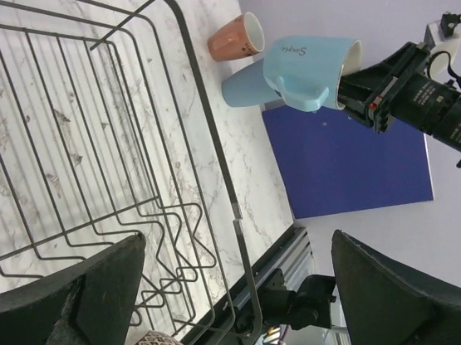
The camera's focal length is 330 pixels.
Prompt: State whether the rack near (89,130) appears left or right of the gripper.
[A] left
[B] right
Response: [A]

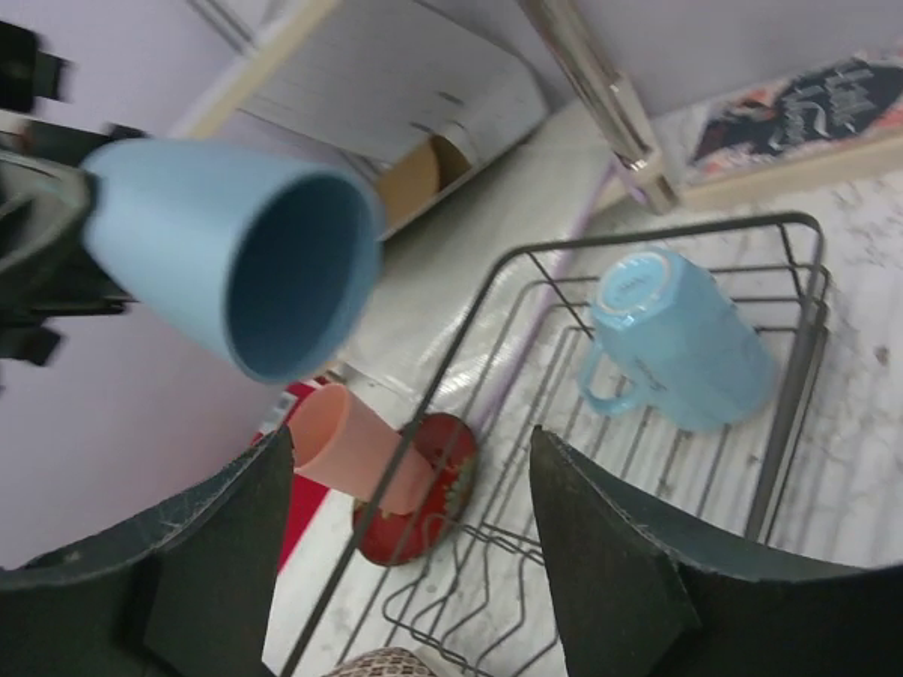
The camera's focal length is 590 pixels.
Prompt: State whether the rack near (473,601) appears left or right of the gripper.
[A] left
[B] right
Response: [B]

